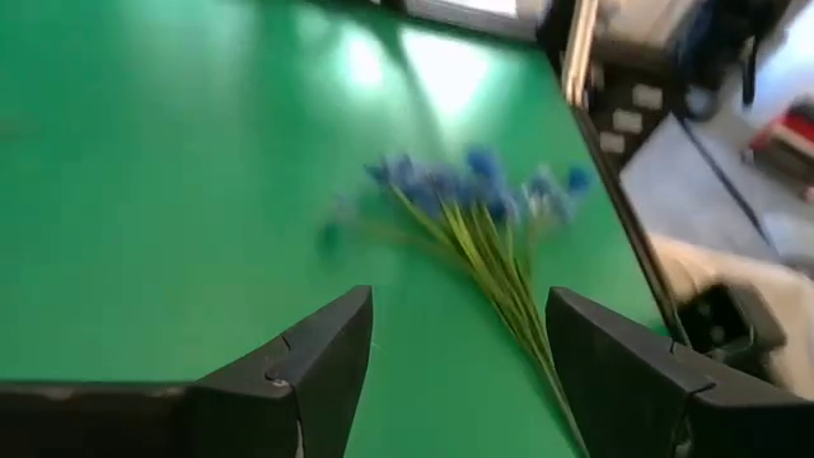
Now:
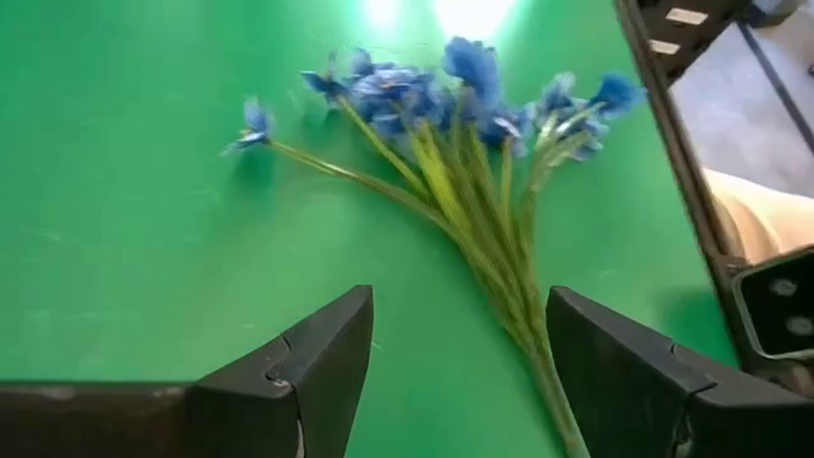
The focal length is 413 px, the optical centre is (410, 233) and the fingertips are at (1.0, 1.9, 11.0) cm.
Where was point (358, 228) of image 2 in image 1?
[405, 273]
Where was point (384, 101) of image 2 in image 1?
[423, 185]
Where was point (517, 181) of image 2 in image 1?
[516, 238]
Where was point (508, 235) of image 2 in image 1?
[515, 277]
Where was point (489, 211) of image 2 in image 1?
[499, 259]
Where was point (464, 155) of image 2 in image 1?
[479, 219]
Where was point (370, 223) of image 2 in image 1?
[414, 270]
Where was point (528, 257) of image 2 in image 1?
[530, 292]
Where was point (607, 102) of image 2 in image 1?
[574, 185]
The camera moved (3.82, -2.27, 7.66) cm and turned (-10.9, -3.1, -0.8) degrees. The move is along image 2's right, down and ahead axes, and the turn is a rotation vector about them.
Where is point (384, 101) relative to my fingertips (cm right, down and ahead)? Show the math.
Match in image 1: (423, 185)
Lens distortion: small
Without the rotation = (423, 185) rotated by (10.9, 3.1, 0.8) degrees = (448, 103)
Parallax in x = 448 - 384 = 64 px
Pixels from centre = 448 - 410 = 38 px
Depth = (focal length * move right - pixels from centre * move ahead) / parallax = (413 * 3.82 - 38 * 7.66) / 64 = (1577.66 - 291.08) / 64 = 1286.58 / 64 = 20.1 cm
Right of the camera = (x - centre x) * depth / focal length = (384 - 410) * 20.1 / 413 = -1.3 cm
Down from the camera = (y - centre y) * depth / focal length = (101 - 233) * 20.1 / 413 = -6.4 cm
Offset = (right, down, depth) - fingertips = (-1.3, -6.4, 20.1) - (1.0, 1.9, 11.0) = (-2.3, -8.3, 9.1) cm
Is that point where the fingertips would close? no
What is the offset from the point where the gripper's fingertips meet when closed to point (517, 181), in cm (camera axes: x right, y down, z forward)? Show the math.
Match in image 1: (516, 238)
Lens distortion: small
Without the rotation = (516, 238) rotated by (10.9, 3.1, 0.8) degrees = (543, 160)
Parallax in x = 543 - 517 = 26 px
Pixels from centre = 543 - 410 = 133 px
Depth = (focal length * move right - pixels from centre * move ahead) / parallax = (413 * 3.82 - 133 * 7.66) / 26 = (1577.66 - 1018.78) / 26 = 558.88 / 26 = 21.5 cm
Right of the camera = (x - centre x) * depth / focal length = (517 - 410) * 21.5 / 413 = 5.6 cm
Down from the camera = (y - centre y) * depth / focal length = (181 - 233) * 21.5 / 413 = -2.7 cm
Offset = (right, down, depth) - fingertips = (5.6, -2.7, 21.5) - (1.0, 1.9, 11.0) = (4.6, -4.6, 10.5) cm
Is that point where the fingertips would close? no
